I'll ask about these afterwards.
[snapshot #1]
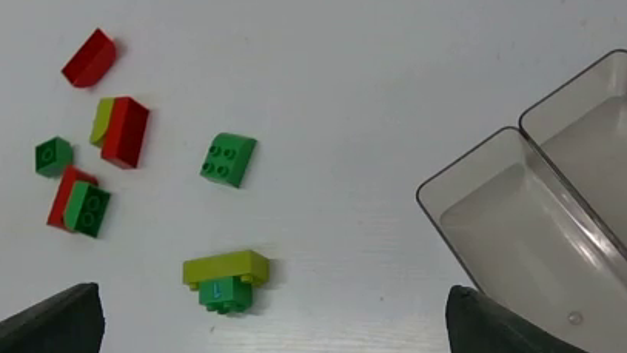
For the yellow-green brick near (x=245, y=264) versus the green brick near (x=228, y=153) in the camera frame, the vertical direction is down.
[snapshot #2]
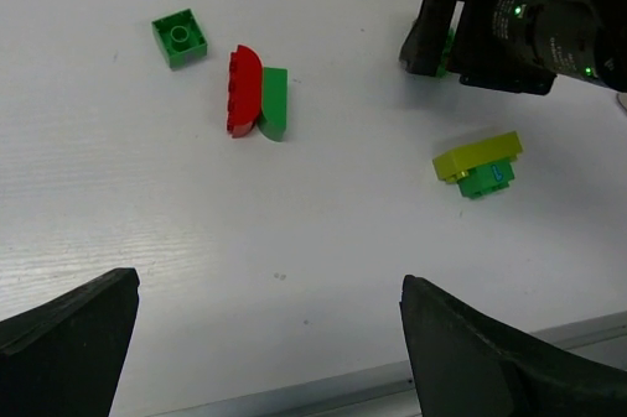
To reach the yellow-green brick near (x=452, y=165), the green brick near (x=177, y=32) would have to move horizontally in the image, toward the right.
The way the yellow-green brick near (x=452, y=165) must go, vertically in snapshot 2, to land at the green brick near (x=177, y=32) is up.
